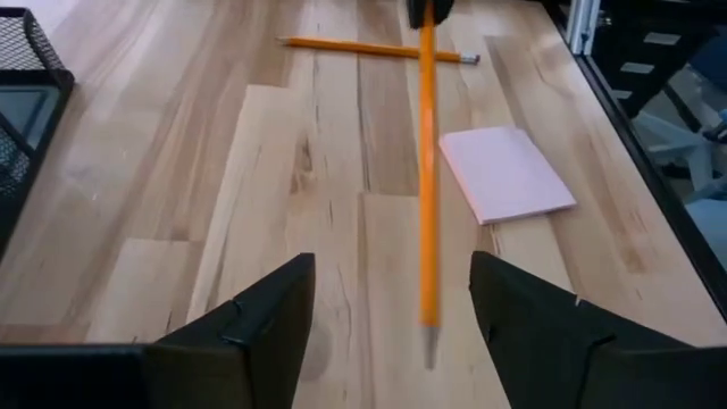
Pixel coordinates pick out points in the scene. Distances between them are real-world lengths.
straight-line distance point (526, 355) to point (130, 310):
19.5 cm.
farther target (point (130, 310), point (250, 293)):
Point (130, 310).
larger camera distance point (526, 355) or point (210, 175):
Point (210, 175).
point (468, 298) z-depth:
21.7 cm.
